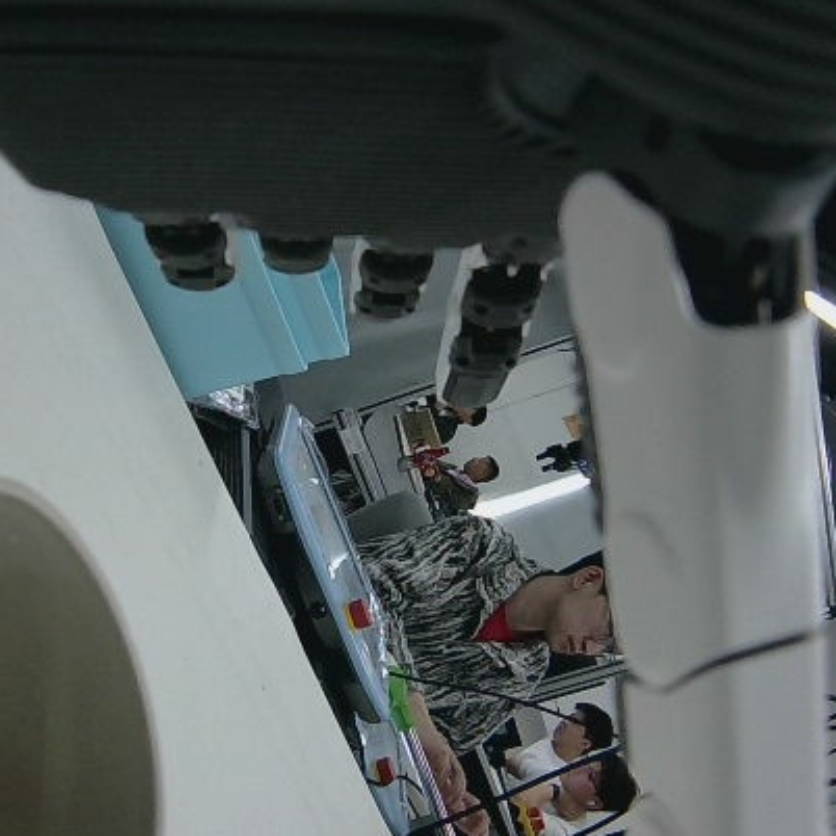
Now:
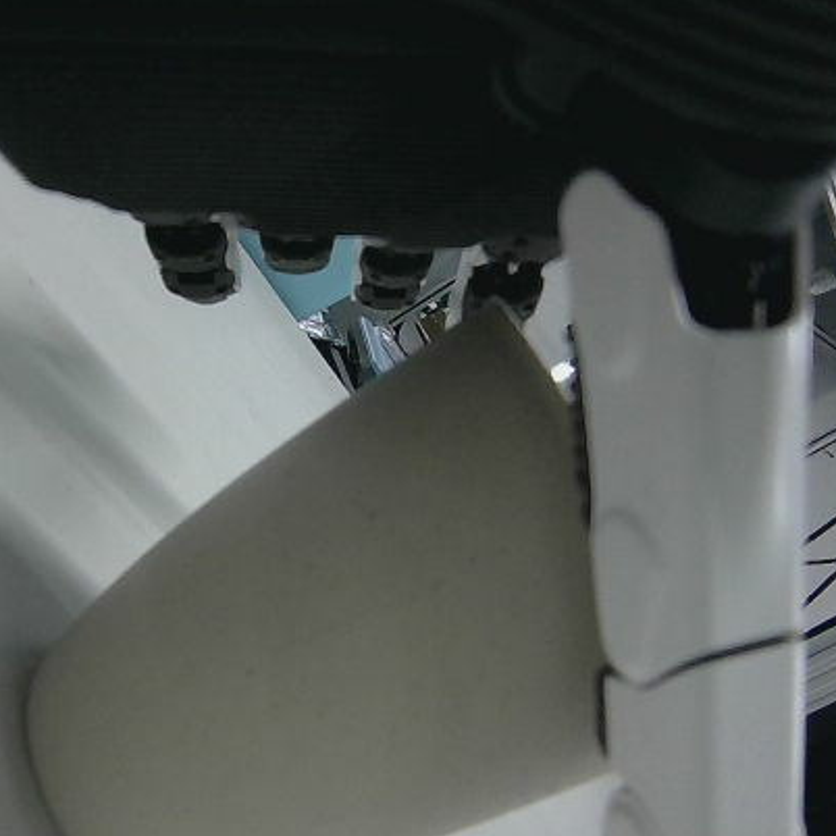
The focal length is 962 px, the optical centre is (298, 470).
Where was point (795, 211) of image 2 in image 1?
on the gripper
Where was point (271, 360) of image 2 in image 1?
[112, 435]
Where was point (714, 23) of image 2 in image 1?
on the gripper
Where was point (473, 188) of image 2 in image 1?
on the gripper
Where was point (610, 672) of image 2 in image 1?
on the gripper
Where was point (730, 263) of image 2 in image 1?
on the gripper
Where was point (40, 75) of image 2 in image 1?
on the gripper
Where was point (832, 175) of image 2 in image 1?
on the gripper
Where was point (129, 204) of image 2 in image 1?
on the gripper
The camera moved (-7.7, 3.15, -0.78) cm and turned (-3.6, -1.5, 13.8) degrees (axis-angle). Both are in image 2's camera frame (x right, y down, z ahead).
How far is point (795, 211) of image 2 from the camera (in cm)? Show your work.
In image 1: it moves with the camera, so can't triangulate
Depth ≈ 6.9 cm
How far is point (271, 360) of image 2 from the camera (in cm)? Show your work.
In image 1: (112, 435)
Lens distortion: small
Corrected for the turn = (112, 435) rotated by (3.6, 1.5, -13.8) degrees = (127, 418)
Shift in x = 127 - 271 = -144 px
Pixels from centre = 127 - 298 = -171 px
Depth = (focal length * move right - pixels from centre * move ahead) / shift = (962 * (-7.7) - (-171) * (-0.78)) / (-144) = (-7407.4 - 133.38) / (-144) = -7540.78 / (-144) = 52.4 cm
